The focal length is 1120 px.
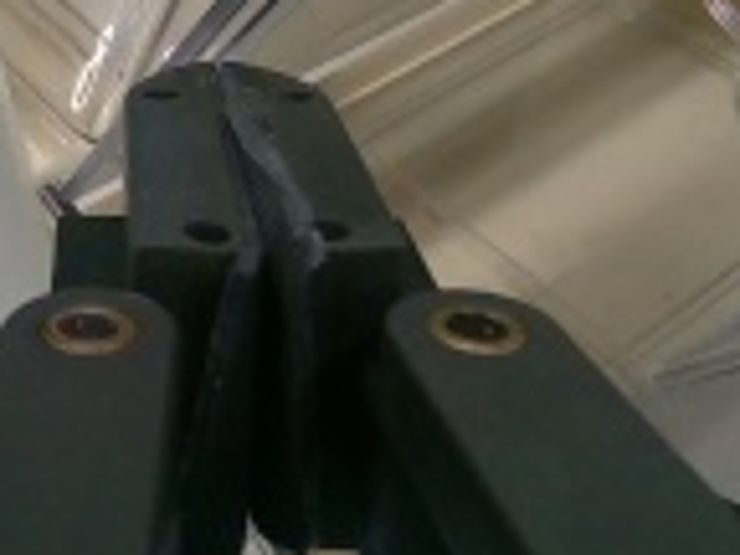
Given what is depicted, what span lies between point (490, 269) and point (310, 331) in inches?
8.68

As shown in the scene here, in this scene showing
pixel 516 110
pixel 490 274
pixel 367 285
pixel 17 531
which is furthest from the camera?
pixel 516 110

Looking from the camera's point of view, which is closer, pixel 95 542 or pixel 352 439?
pixel 95 542

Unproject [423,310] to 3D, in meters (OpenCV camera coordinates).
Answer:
(0.003, 0.002, 0.079)

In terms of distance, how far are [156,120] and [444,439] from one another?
0.147 ft

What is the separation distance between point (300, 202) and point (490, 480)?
3.1 cm

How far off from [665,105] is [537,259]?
0.079 metres

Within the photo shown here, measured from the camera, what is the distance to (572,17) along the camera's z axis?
37.4cm

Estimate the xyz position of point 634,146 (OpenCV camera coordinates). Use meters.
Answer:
(0.073, -0.038, 0.337)

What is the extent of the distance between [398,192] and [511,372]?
24.5 cm

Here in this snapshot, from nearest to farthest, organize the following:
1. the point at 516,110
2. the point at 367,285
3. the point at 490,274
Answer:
the point at 367,285 → the point at 490,274 → the point at 516,110

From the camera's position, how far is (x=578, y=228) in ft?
1.029

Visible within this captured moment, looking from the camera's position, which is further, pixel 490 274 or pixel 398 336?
pixel 490 274

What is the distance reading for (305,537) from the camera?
3.43 inches

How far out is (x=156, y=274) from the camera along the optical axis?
80 millimetres

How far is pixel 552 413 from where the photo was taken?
0.070m

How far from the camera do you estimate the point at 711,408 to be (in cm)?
28.5

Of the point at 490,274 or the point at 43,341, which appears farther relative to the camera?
the point at 490,274

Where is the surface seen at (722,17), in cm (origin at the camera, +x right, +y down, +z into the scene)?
(10.8, -8.3, 37.2)

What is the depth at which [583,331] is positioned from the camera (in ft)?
0.956

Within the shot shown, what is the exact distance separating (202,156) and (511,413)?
1.48 inches

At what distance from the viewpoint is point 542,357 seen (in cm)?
7.5

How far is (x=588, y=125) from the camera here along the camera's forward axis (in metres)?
0.342
